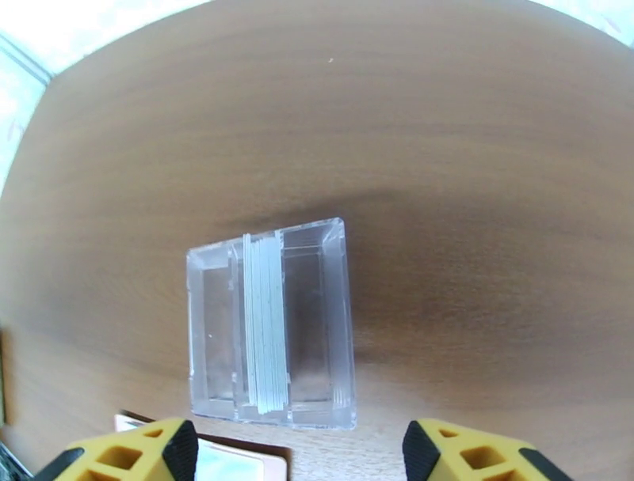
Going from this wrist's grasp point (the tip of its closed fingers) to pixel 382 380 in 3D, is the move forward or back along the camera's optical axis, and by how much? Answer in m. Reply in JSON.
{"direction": "forward", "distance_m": 0.112}

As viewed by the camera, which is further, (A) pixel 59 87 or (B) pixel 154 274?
(A) pixel 59 87

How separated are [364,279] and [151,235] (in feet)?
0.592

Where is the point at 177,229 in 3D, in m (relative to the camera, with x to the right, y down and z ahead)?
(-0.109, -0.028, 0.257)

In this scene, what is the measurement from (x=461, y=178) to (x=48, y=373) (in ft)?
1.468

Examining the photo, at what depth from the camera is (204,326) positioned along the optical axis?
23.5cm

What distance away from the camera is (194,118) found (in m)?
0.280

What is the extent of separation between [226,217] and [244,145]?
0.211ft

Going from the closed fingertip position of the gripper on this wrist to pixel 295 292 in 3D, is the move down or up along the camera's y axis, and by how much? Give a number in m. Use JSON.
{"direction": "up", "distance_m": 0.029}

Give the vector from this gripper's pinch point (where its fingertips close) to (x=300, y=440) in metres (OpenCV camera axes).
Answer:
(-0.009, 0.071, 0.114)

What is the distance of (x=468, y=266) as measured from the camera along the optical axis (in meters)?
0.204

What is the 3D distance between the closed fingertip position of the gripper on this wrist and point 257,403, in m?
0.070

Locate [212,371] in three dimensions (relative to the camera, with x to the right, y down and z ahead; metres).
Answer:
(-0.071, 0.078, 0.226)

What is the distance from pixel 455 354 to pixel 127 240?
11.00 inches

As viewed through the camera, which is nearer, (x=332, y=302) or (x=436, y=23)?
(x=332, y=302)

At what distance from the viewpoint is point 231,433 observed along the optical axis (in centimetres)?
21.4

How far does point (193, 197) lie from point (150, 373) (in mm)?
149

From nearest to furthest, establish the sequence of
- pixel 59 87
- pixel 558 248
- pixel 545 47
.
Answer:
pixel 558 248 → pixel 545 47 → pixel 59 87

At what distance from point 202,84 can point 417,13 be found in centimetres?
24.0

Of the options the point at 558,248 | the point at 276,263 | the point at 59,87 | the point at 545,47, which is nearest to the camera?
the point at 276,263

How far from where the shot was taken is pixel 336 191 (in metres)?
0.234

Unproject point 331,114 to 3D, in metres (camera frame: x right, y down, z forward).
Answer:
(0.017, -0.119, 0.249)

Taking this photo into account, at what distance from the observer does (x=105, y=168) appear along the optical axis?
298 mm

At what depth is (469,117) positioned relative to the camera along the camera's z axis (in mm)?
224

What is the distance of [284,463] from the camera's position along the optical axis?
0.197 m

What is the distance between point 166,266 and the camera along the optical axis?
252 mm
